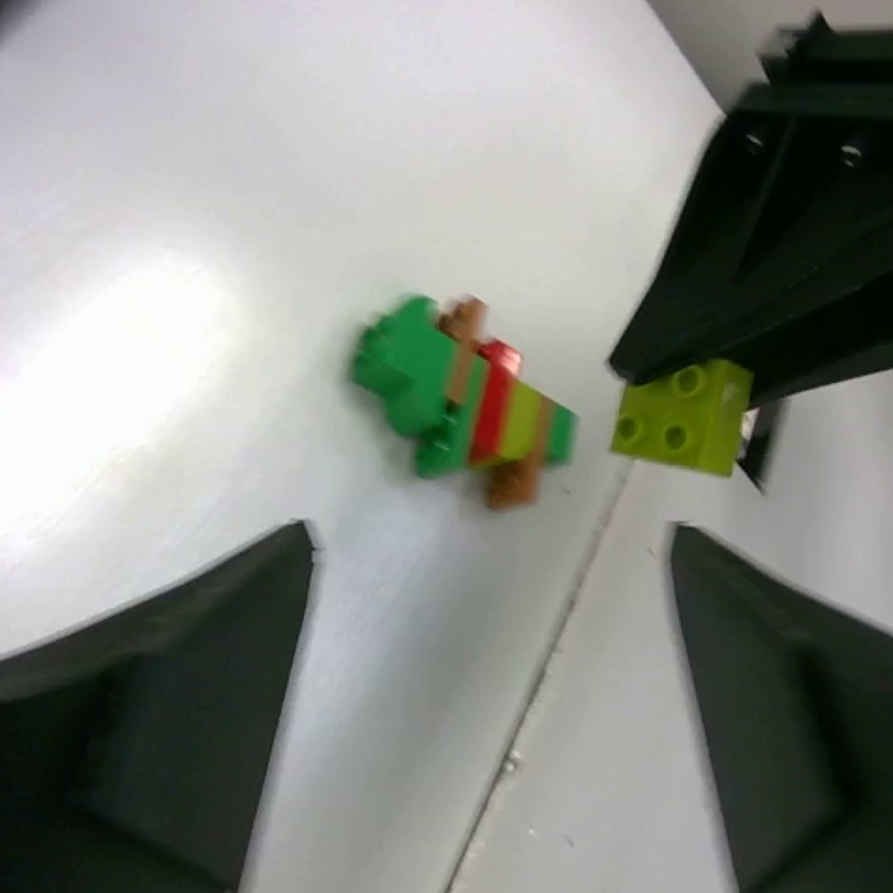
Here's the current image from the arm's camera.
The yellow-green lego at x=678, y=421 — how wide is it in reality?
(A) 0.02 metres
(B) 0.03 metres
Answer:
B
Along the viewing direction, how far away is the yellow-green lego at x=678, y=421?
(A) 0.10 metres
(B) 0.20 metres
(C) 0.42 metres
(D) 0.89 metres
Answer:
B
